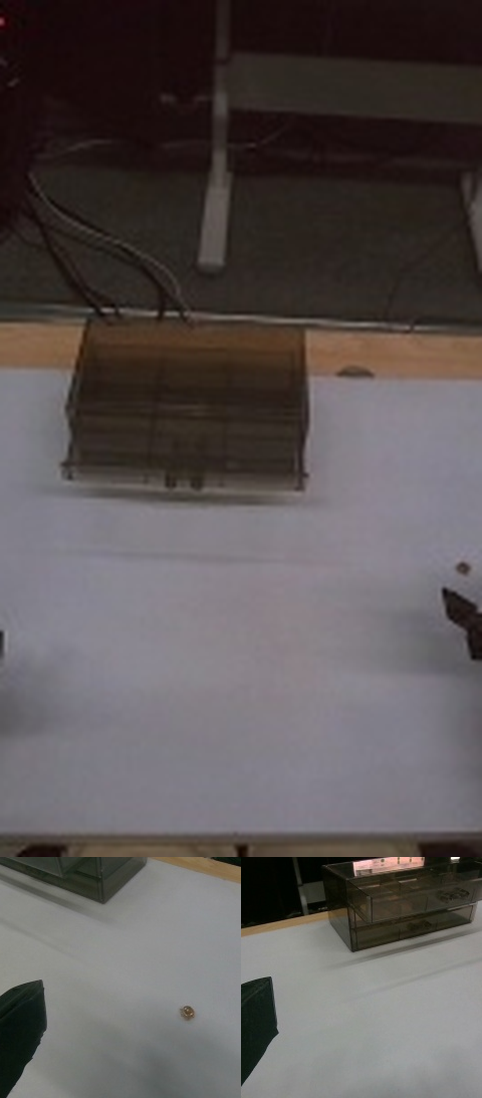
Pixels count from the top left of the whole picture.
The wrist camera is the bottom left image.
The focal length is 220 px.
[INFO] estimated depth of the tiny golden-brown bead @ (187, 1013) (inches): 8
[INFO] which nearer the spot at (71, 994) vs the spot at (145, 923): spot at (71, 994)
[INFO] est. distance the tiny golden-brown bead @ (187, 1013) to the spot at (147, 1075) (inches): 3
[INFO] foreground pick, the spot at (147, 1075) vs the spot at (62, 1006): spot at (147, 1075)
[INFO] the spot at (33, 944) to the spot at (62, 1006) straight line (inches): 4
